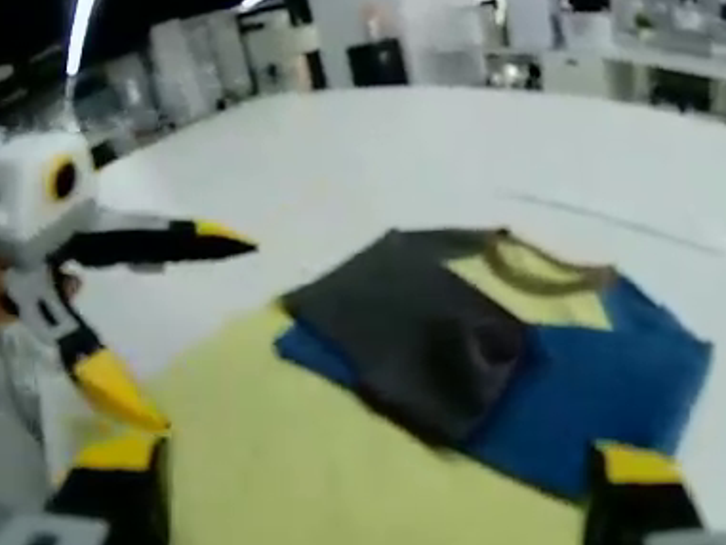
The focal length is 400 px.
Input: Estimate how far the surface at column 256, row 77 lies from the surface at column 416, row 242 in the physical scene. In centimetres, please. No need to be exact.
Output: Close to 617 centimetres.
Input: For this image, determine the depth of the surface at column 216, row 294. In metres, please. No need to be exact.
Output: Close to 0.40 metres.
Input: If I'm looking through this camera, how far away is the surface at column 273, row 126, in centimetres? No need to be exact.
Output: Roughly 110 centimetres.
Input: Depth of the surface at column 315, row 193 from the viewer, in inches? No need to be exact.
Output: Estimated at 23 inches.
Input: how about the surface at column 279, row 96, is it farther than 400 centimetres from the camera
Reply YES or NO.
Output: NO
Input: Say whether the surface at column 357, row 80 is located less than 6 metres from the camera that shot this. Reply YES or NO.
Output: YES
